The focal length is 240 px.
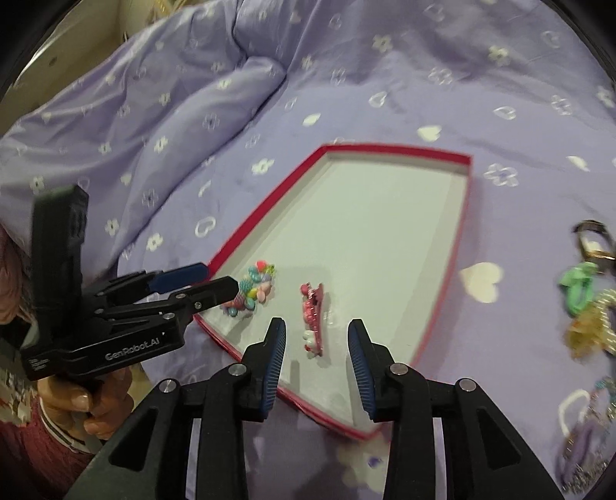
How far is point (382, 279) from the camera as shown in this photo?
188 millimetres

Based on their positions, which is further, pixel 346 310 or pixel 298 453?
pixel 346 310

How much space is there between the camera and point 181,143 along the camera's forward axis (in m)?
0.47

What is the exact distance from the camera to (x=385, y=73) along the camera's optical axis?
1.129ft

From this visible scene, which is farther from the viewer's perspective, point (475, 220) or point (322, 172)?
point (322, 172)

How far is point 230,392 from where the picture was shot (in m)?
0.07

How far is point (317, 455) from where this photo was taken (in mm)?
108

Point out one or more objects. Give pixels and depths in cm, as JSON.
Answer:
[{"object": "pink hair clip", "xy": [313, 319], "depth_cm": 17.4}]

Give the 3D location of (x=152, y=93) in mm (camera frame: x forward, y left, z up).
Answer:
(460, 498, 528)

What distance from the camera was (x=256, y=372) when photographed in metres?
0.08

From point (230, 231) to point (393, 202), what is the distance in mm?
215

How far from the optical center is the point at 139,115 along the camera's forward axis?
461 millimetres

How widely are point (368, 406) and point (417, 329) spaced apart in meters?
0.10

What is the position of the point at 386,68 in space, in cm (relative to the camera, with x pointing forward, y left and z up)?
(33.8, -14.8, 39.3)

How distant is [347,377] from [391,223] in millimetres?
148

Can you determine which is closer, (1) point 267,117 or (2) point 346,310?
(2) point 346,310

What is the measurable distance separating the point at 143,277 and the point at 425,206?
0.28 meters

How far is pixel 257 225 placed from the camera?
10.65 inches
